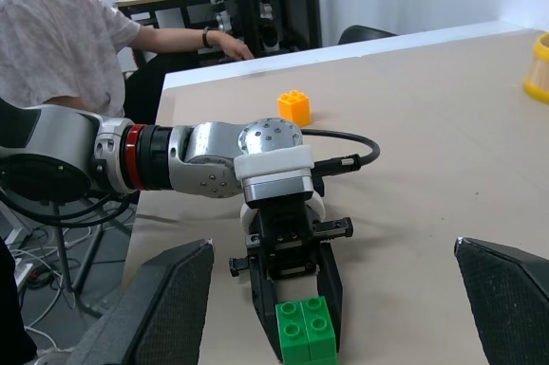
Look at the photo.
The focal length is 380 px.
Which sits in front relative to the camera, the orange-yellow cube at <294, 103> or the green cube at <317, 320>?
Answer:
The green cube
To pick up the green cube at <317, 320>, how wide is it across?
Answer:
About 0.6 inches
how big is the green cube at <317, 320> lengthwise
Answer:
About 1.5 inches
